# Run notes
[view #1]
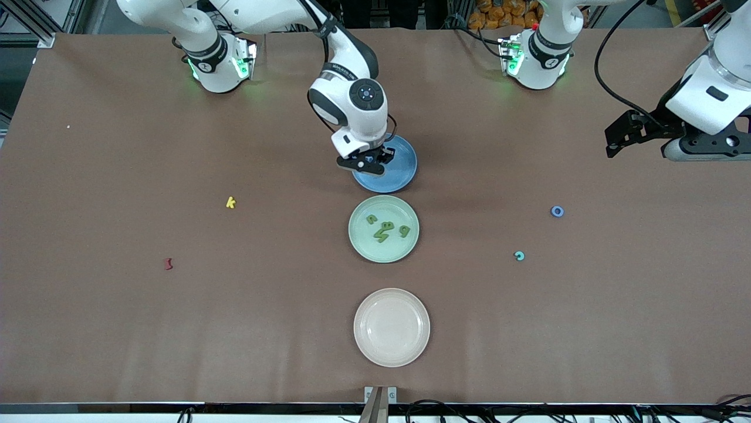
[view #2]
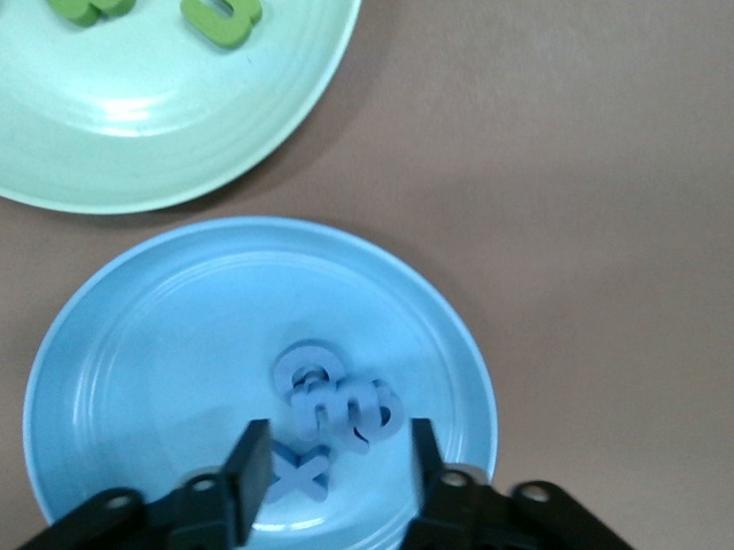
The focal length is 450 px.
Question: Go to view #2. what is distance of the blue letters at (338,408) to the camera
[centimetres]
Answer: It's about 19.6 cm away.

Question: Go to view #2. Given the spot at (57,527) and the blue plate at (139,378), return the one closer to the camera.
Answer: Should be the spot at (57,527).

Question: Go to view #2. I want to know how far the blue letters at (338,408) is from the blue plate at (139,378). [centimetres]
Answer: It's about 9.3 cm.

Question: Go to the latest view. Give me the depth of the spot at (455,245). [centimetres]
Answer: Roughly 20.5 cm from the viewpoint.

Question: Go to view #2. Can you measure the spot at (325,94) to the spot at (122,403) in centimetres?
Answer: Approximately 16.7 cm.

